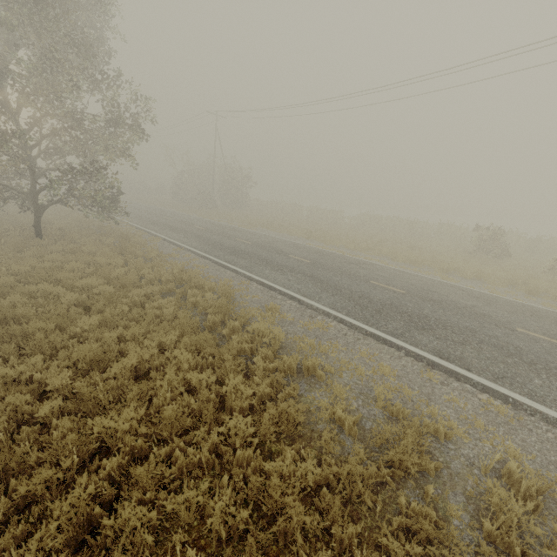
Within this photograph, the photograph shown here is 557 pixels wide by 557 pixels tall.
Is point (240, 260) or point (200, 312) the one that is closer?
point (200, 312)

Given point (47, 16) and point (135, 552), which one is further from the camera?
point (47, 16)

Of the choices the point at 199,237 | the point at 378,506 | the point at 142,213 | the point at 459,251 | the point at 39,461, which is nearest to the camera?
the point at 378,506

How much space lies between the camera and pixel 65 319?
7.17 metres

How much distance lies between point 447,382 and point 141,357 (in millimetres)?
7073

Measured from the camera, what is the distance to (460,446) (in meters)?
4.70

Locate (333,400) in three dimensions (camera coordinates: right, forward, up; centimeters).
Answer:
(110, 554, -243)

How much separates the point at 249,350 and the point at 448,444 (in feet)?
14.2

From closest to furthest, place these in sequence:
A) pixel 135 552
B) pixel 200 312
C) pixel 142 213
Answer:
pixel 135 552 < pixel 200 312 < pixel 142 213

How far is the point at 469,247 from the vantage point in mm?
21578

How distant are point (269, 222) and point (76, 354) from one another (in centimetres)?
2280

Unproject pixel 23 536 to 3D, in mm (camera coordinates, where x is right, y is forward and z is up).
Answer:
(-3018, 3291, -3049)

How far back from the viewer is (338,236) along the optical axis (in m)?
21.9

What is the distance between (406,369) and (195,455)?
4962mm

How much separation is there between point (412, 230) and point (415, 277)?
14.9 m

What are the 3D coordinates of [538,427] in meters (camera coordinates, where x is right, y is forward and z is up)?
(4.84, 5.19, -2.78)

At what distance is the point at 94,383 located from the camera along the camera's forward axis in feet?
18.2

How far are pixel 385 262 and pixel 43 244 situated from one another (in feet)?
60.7

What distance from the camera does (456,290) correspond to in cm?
1175

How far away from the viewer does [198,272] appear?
40.0 ft

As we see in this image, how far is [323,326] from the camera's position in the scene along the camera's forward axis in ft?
27.6
